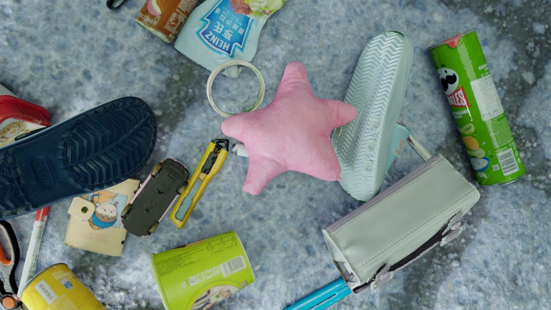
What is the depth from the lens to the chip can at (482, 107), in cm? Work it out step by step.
Edges: (451, 37), (503, 184)
Physical size across the view ≈ 23.9 cm
Apparent size = √((503 − 451)² + (184 − 37)²) = 156 px
Focal length ≈ 390 px
Distance = focal length × physical size ÷ apparent size = 390 × 23.9 ÷ 156 = 59.8 cm
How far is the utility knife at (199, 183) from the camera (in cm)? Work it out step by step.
Edges: (226, 139), (176, 227)
Physical size across the view ≈ 15.3 cm
Apparent size = √((226 − 176)² + (227 − 139)²) = 101 px
Distance = focal length × physical size ÷ apparent size = 390 × 15.3 ÷ 101 = 59.1 cm
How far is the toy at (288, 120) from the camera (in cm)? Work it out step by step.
Edges: (222, 121), (351, 121)
Physical size across the view ≈ 18.3 cm
Apparent size = 351 − 222 = 129 px
Distance = focal length × physical size ÷ apparent size = 390 × 18.3 ÷ 129 = 55.3 cm
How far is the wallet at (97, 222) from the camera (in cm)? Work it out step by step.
Edges: (131, 178), (111, 256)
Physical size across the view ≈ 11.7 cm
Apparent size = √((131 − 111)² + (256 − 178)²) = 81 px
Distance = focal length × physical size ÷ apparent size = 390 × 11.7 ÷ 81 = 56.3 cm
